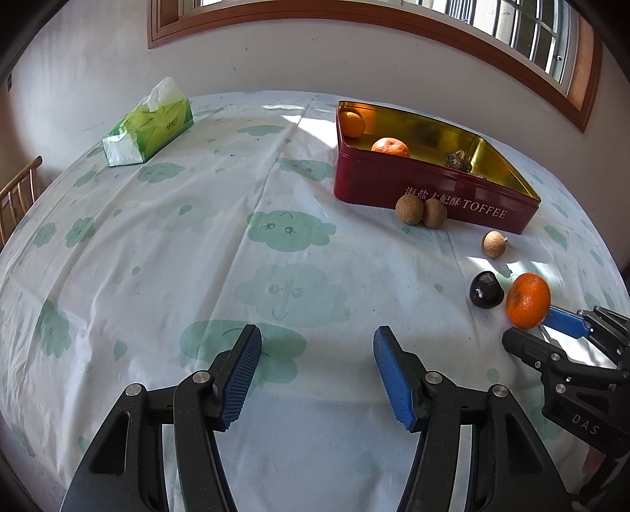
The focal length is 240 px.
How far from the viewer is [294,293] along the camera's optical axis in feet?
0.478

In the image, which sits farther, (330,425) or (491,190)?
(491,190)

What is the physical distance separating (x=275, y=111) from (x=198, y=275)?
13.97 inches

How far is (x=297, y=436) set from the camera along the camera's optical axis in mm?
95

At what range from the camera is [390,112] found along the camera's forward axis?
0.917ft

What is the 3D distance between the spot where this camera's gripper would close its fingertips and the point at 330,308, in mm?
17

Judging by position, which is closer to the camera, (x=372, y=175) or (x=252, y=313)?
(x=252, y=313)

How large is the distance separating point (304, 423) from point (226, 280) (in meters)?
0.097

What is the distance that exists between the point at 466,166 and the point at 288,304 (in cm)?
29.0

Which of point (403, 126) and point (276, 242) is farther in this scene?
point (403, 126)

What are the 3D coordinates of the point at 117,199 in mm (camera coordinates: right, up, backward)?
(-223, 75, -197)

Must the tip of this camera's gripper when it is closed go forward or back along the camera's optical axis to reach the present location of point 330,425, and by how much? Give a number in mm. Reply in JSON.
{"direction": "back", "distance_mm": 31}

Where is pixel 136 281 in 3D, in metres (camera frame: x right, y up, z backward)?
(-0.129, -0.011, -0.139)

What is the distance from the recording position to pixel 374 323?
13.7 cm

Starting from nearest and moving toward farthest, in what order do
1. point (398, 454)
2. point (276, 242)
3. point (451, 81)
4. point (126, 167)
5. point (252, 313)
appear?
1. point (398, 454)
2. point (252, 313)
3. point (276, 242)
4. point (126, 167)
5. point (451, 81)

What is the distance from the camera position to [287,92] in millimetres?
447

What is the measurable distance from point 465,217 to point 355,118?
18.8 centimetres

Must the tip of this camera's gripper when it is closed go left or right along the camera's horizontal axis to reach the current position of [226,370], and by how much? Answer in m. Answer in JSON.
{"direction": "left", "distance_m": 0.033}

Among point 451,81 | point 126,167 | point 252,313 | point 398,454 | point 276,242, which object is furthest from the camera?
point 451,81

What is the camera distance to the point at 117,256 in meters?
0.151

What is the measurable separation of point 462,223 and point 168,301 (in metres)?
0.256

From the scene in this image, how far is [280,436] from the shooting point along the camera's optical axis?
94 millimetres

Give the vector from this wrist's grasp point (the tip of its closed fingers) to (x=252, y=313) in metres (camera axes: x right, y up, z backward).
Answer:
(-0.037, 0.007, -0.004)

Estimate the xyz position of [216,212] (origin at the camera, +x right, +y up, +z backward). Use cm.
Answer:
(-8.3, 4.4, -18.6)

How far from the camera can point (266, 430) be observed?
96mm

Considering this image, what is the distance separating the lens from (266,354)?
0.397 ft
